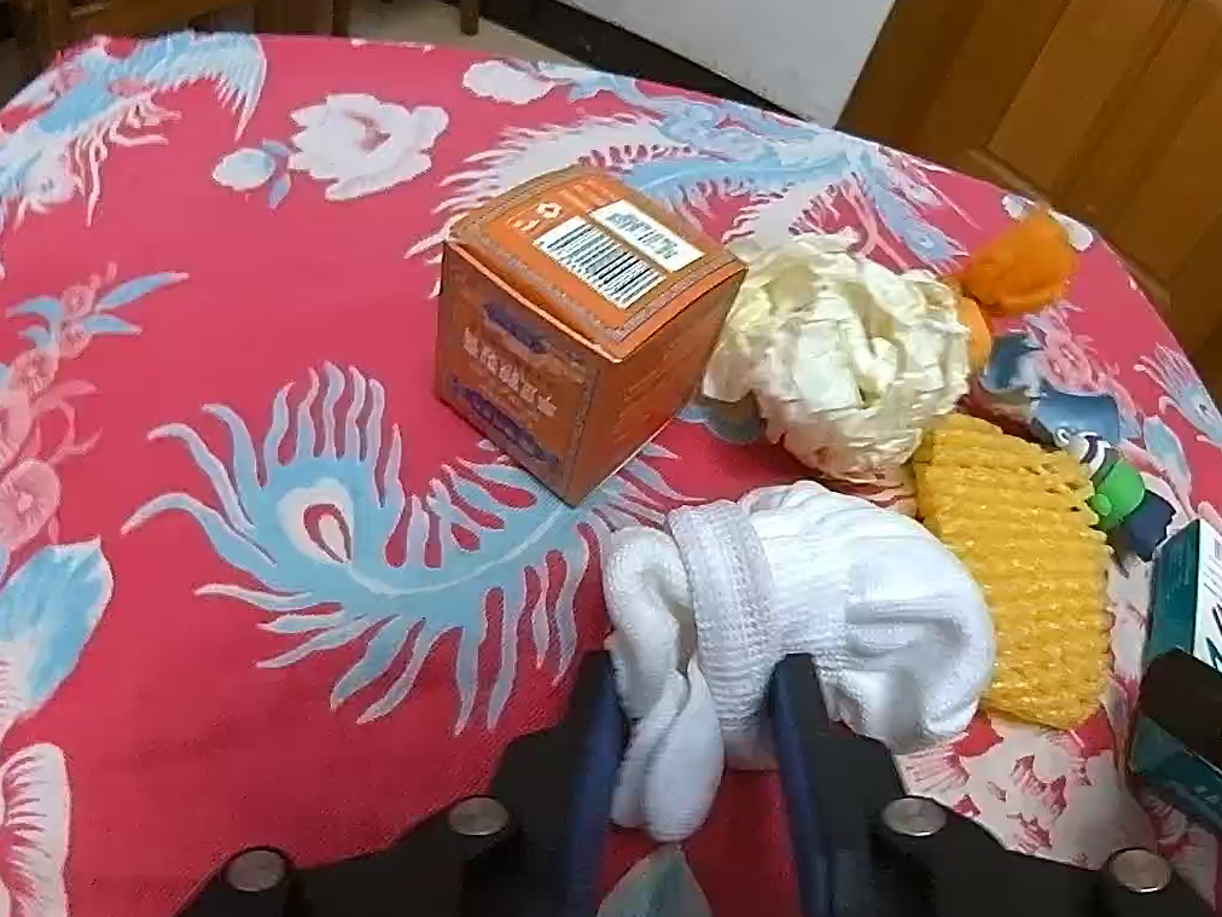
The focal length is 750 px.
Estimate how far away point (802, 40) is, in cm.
127.3
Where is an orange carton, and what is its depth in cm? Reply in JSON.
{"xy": [583, 306], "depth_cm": 12.6}
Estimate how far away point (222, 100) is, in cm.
21.3
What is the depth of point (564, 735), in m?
0.097
